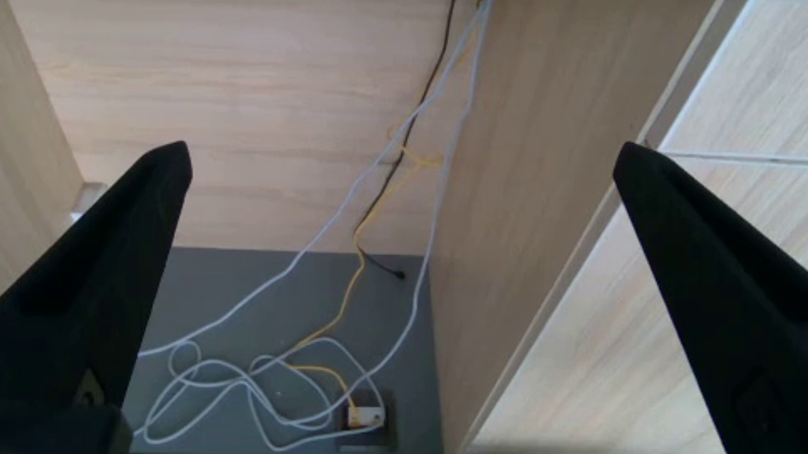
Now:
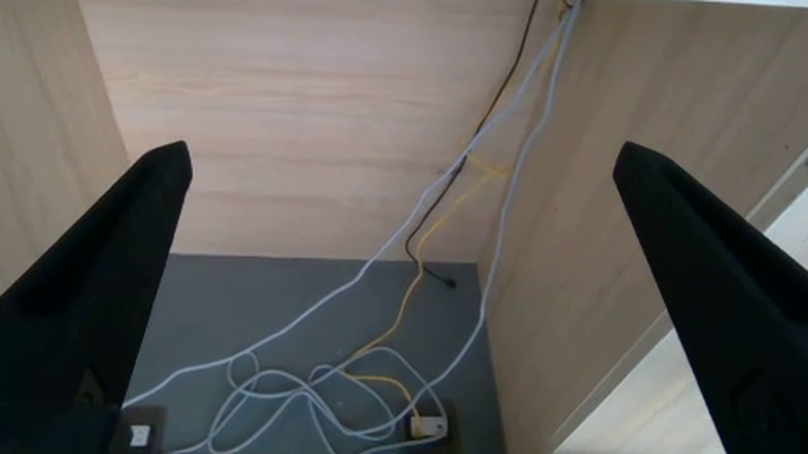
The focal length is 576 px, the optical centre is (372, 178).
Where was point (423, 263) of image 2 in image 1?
[366, 255]
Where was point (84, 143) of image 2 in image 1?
[12, 130]
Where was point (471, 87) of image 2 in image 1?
[402, 77]
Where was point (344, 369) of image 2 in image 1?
[285, 359]
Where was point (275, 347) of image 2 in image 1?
[218, 337]
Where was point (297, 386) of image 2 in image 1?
[237, 375]
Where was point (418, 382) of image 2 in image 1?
[358, 372]
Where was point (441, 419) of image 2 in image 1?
[379, 409]
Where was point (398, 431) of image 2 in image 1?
[334, 421]
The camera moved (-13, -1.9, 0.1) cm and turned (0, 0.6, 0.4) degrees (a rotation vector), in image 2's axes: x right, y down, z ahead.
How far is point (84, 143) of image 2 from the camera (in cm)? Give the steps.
In image 1: (12, 130)
Lens distortion: small
Without the rotation = (12, 130) rotated by (0, -0.6, -0.4) degrees = (3, 132)
Disparity in x = 3 - 84 = -81 px
Pixels from centre = 3 - 372 = -369 px
Depth = (focal length · move right - pixels from centre · move ahead) / disparity = (576 · (-13) - (-369) · 0.1) / (-81) = (-7488 - (-36.9)) / (-81) = -7451.1 / (-81) = 92.0 cm
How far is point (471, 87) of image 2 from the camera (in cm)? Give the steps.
In image 1: (402, 77)
Lens distortion: small
Without the rotation = (402, 77) rotated by (0, -0.6, -0.4) degrees = (395, 77)
Disparity in x = 395 - 471 = -76 px
Pixels from centre = 395 - 372 = 23 px
Depth = (focal length · move right - pixels from centre · move ahead) / disparity = (576 · (-13) - 23 · 0.1) / (-76) = (-7488 - 2.3) / (-76) = -7490.3 / (-76) = 98.6 cm
